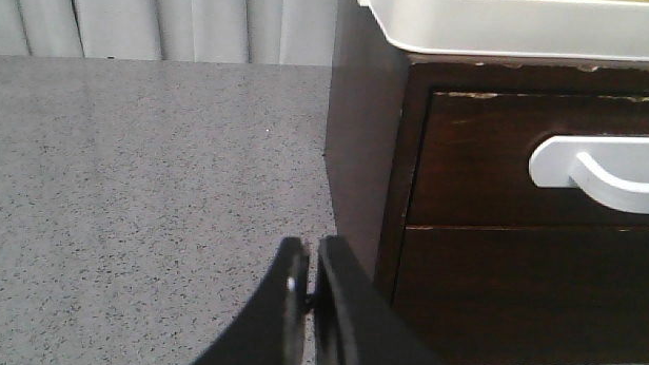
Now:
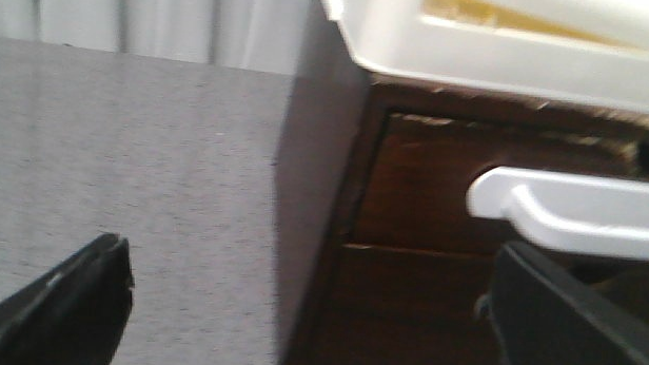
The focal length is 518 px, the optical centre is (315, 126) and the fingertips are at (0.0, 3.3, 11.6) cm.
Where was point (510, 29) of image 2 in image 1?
out of view
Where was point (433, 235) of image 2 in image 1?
[497, 210]
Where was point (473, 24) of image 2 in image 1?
out of view
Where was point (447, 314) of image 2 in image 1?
[523, 289]
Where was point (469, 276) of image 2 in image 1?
[541, 249]
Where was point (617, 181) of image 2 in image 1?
out of view
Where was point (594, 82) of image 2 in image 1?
[646, 40]
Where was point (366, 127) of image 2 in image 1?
[410, 108]
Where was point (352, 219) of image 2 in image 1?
[408, 202]
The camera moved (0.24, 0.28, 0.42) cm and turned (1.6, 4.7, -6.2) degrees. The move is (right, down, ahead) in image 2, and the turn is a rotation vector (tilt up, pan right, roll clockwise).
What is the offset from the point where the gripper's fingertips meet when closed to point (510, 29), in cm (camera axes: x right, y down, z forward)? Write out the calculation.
Match in image 1: out of view, so can't triangulate
Depth by eye ≈ 25.1 cm
Right of the camera = (x - centre x) · depth / focal length = (510 - 315) · 25.1 / 518 = 9.4 cm
Down from the camera = (y - centre y) · depth / focal length = (29 - 126) · 25.1 / 518 = -4.7 cm
From the fingertips = (right, down, depth) - fingertips = (9.4, -4.7, 25.1) - (0.0, 3.3, 11.6) = (9.4, -8.0, 13.5) cm
If I closed now, would that point be between the fingertips? no
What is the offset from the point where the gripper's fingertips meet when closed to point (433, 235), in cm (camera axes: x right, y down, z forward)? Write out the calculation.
Match in image 1: (497, 210)
Lens distortion: small
Without the rotation = (497, 210) rotated by (-1.6, -4.7, 6.2) degrees = (441, 239)
Shift in x = 441 - 433 = 8 px, too small to triangulate
Depth by eye ≈ 29.0 cm
Right of the camera = (x - centre x) · depth / focal length = (433 - 315) · 29.0 / 518 = 6.6 cm
Down from the camera = (y - centre y) · depth / focal length = (235 - 126) · 29.0 / 518 = 6.1 cm
From the fingertips = (right, down, depth) - fingertips = (6.6, 6.1, 29.0) - (0.0, 3.3, 11.6) = (6.6, 2.8, 17.4) cm
If I closed now, would that point be between the fingertips? no
